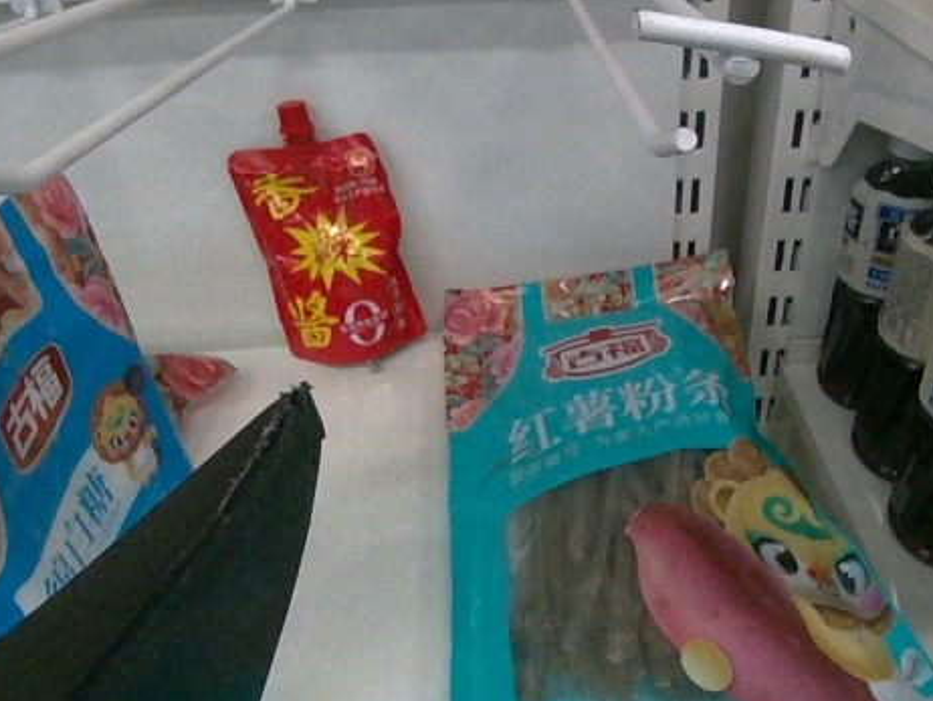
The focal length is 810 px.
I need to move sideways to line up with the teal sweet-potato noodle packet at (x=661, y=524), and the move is 0.03 m right.
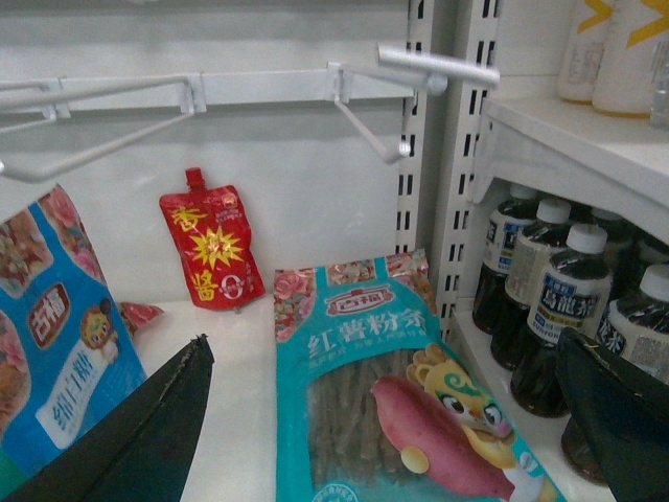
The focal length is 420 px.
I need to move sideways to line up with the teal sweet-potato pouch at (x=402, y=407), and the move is 0.04 m right.
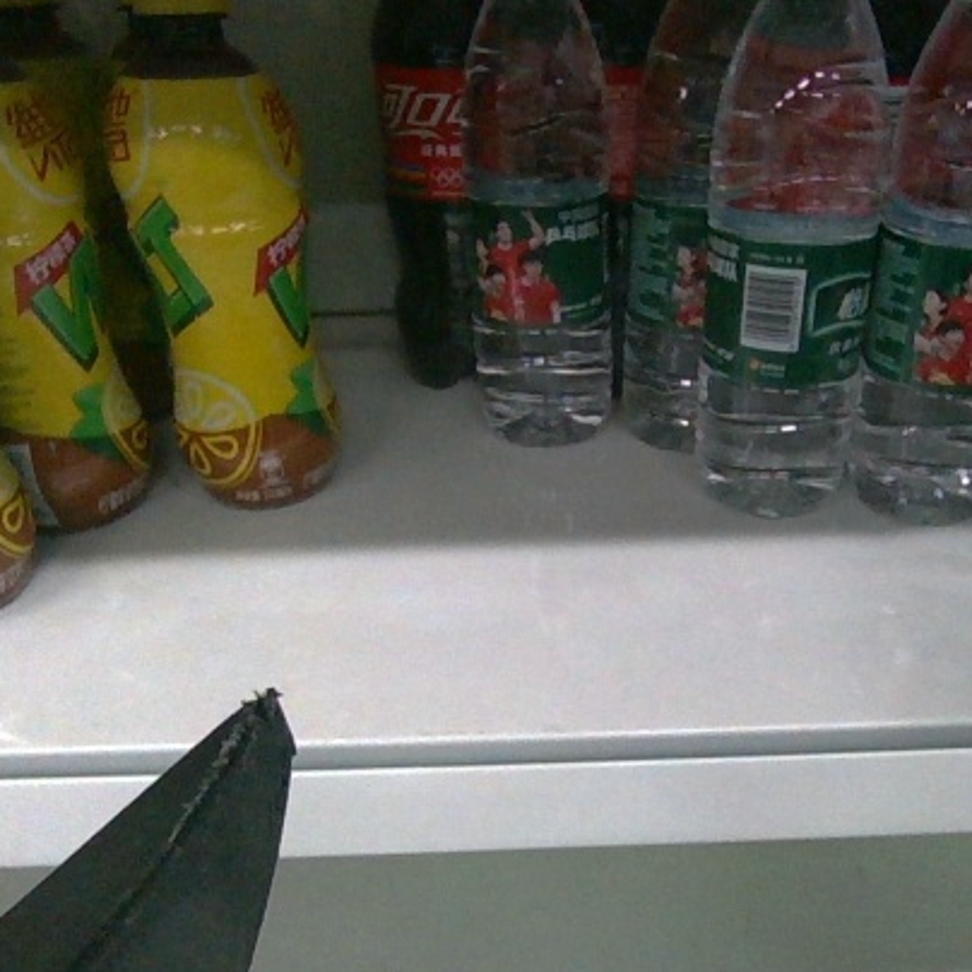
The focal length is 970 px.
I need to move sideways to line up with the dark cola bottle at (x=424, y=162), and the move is 0.08 m left.
